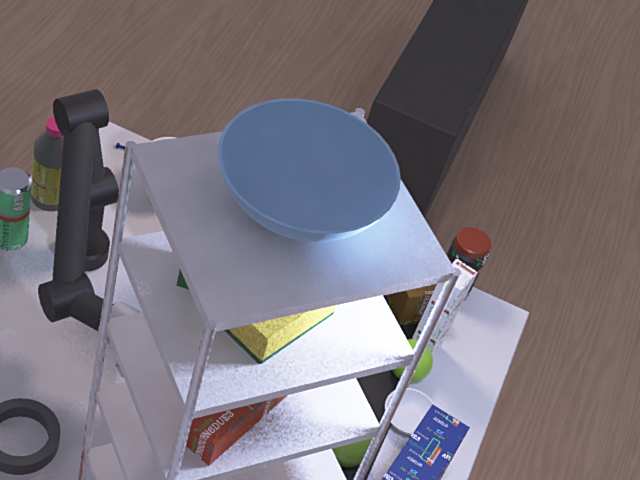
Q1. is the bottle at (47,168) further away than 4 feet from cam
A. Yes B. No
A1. A. Yes

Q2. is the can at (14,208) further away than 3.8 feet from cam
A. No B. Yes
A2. B. Yes

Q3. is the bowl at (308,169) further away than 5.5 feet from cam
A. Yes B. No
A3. B. No

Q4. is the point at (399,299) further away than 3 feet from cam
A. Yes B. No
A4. A. Yes

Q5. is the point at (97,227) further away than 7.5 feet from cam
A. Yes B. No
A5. B. No

